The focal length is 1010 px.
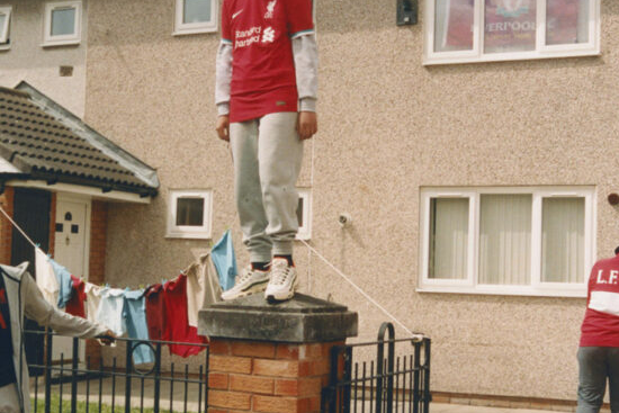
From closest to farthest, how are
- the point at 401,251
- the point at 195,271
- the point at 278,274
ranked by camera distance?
the point at 278,274
the point at 195,271
the point at 401,251

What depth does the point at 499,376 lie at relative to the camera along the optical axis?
38.4ft

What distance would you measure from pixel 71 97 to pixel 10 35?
157 centimetres

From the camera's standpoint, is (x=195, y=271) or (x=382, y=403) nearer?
(x=382, y=403)

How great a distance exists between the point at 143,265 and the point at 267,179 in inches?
374

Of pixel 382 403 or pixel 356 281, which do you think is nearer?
pixel 382 403

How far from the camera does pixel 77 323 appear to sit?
499 centimetres

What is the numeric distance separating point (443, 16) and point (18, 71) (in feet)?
21.9

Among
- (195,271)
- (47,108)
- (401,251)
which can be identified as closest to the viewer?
(195,271)

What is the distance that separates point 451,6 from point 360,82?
1457 mm

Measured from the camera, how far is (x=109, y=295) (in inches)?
416

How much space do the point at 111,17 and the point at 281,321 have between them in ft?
35.5

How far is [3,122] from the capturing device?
13.0 meters

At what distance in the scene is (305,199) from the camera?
42.4 ft

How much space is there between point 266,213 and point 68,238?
9098 mm

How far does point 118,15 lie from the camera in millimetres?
14382

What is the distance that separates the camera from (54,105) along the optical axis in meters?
14.8

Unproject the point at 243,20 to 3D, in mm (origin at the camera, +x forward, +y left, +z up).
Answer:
(4827, 317, 893)

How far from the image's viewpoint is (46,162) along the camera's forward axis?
12.2 meters

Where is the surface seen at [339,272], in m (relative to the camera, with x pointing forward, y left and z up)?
(12.44, -0.37, -0.82)

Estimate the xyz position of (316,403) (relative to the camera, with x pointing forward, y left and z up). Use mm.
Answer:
(4615, -33, -901)

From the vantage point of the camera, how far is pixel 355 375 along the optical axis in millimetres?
4913

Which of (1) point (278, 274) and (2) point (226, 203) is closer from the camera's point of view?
(1) point (278, 274)
